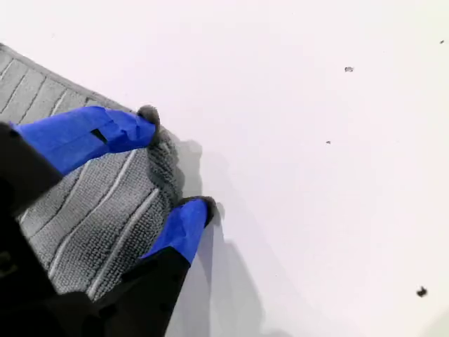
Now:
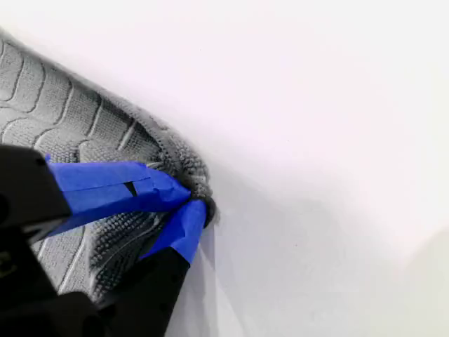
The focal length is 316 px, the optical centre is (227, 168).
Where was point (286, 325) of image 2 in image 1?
out of view
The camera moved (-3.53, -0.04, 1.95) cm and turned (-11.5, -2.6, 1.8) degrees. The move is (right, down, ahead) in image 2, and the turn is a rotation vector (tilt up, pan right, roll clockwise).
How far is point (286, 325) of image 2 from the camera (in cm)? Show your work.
In image 1: out of view, so can't triangulate
Depth ≈ 13.9 cm
